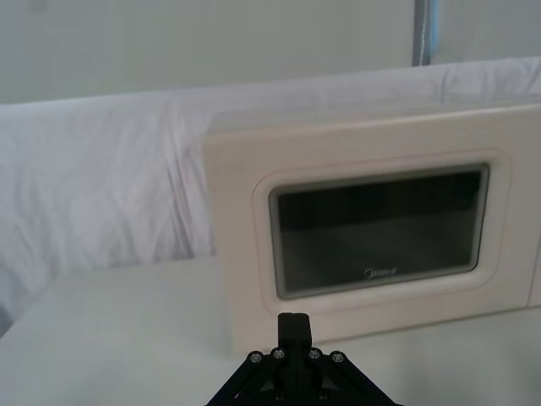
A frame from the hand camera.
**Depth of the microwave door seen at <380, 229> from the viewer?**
~34.6 cm

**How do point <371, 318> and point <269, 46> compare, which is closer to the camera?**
Point <371, 318>

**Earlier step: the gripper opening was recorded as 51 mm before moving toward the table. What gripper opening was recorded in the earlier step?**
51 mm

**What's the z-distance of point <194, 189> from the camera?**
~65.6 cm

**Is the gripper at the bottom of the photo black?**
Yes, the gripper is black.

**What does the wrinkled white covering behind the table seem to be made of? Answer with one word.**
Fabric

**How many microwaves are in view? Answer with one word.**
One

